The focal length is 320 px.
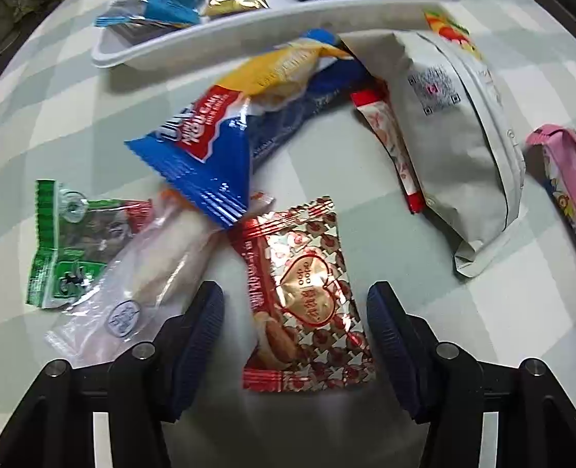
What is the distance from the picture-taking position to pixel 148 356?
0.07 m

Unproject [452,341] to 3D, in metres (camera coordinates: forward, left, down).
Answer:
(0.114, -0.068, 0.046)

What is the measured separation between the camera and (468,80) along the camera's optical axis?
88 millimetres

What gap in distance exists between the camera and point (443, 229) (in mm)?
131

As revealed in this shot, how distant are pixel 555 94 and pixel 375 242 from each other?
0.20m

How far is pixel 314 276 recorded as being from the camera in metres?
0.11

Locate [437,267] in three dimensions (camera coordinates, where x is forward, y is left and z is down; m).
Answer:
(0.126, -0.064, 0.015)

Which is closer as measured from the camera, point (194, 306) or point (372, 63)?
point (194, 306)

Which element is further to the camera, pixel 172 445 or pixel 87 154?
pixel 87 154

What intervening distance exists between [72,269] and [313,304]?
0.11 meters

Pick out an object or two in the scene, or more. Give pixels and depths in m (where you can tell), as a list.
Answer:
- checked tablecloth [535,342]: 0.108 m
- red-and-gold heart-patterned packet [304,301]: 0.107 m
- white tray [253,29]: 0.162 m
- green packet [63,239]: 0.118 m
- blue snack bag [212,147]: 0.114 m
- clear wrapper [151,285]

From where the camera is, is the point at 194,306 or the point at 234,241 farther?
the point at 234,241

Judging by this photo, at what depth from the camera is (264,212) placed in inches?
5.35

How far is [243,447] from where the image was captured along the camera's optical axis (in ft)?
0.34

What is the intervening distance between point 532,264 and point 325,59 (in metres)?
0.14

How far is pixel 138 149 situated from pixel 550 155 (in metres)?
0.20

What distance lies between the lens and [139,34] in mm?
179

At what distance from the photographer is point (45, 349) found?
0.377ft
